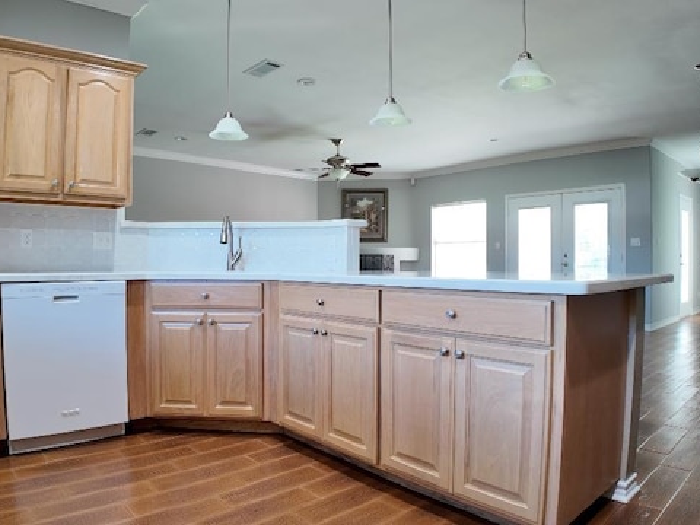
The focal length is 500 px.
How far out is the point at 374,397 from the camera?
2.11m

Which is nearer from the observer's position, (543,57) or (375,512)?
(375,512)

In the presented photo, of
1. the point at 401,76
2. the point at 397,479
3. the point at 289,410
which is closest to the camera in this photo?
the point at 397,479

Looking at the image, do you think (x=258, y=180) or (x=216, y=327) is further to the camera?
(x=258, y=180)

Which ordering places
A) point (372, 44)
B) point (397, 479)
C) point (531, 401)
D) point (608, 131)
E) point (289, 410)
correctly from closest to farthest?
point (531, 401) < point (397, 479) < point (289, 410) < point (372, 44) < point (608, 131)

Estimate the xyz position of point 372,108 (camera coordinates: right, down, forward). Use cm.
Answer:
(23, -164, 534)

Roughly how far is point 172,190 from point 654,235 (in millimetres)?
6746

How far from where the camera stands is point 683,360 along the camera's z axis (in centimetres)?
491

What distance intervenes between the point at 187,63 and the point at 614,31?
3.16m

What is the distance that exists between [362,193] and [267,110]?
4353 millimetres

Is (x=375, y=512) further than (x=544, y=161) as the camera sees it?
No

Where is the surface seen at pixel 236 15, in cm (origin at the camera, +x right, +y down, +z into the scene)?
(-73, -159, 317)

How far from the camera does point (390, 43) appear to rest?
348 centimetres

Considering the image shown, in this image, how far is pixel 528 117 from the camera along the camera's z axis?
5.68 metres

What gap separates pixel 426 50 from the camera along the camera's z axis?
3792 mm

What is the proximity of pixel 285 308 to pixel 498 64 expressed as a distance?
2.83 metres

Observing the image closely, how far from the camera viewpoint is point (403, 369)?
201 centimetres

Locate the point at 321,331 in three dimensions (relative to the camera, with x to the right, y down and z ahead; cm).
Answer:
(-14, 33, 237)

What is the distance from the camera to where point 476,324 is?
1771 millimetres

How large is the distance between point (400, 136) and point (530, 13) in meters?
3.39

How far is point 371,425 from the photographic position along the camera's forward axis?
213 cm

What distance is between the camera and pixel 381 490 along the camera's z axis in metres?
2.10

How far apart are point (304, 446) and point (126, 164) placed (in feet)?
6.24
